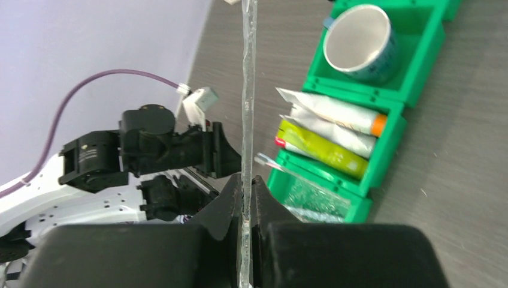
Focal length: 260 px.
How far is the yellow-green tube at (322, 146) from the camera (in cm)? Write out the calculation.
True span ≈ 3.0 cm
Edge pixels: (317, 159), (326, 139)
Span in the image = √((326 - 317)² + (159 - 139)²) = 22 px
Depth = focal length × true span / span in the image = 260 × 3.0 / 22 = 35.5 cm
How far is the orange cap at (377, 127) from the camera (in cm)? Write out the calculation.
True span ≈ 2.6 cm
Edge pixels: (374, 135), (382, 115)
Span in the image = √((382 - 374)² + (135 - 115)²) = 22 px
Depth = focal length × true span / span in the image = 260 × 2.6 / 22 = 30.7 cm
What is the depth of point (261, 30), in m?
0.584
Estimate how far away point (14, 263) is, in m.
0.484
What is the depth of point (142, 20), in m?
0.702
